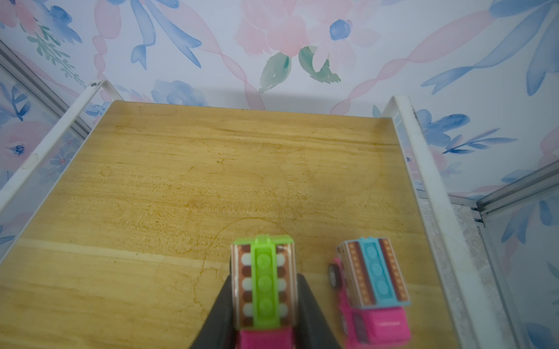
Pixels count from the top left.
From where this photo was taken, how far away is the surface at 141,130 in cm? Digits only.
=> 19.0
Out of the surface at 164,196 and the surface at 273,90, which is closer in?
=> surface at 164,196
Given the surface at 106,190 and the surface at 374,305, return the one farther from the camera.
=> surface at 106,190
The surface at 408,128 — depth in cm? Digits only.
=> 15.1
The surface at 221,29 is how far from the camera in cm? Digits only.
=> 32.7
Checking: how far is the surface at 221,29 from the surface at 164,196 in cm? Digits only.
=> 29.7
